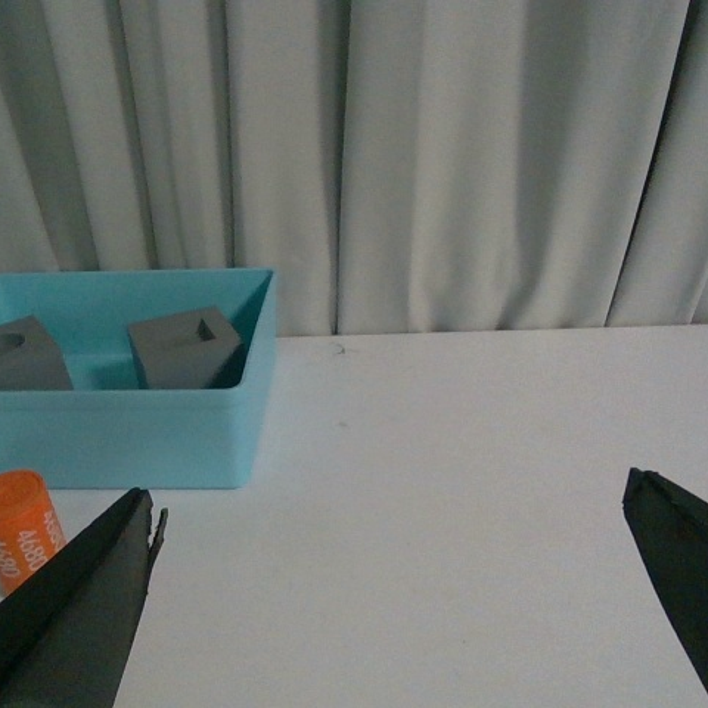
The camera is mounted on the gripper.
1. Under 9.4 in from my fingertips to the orange cylinder? (Y/N)
N
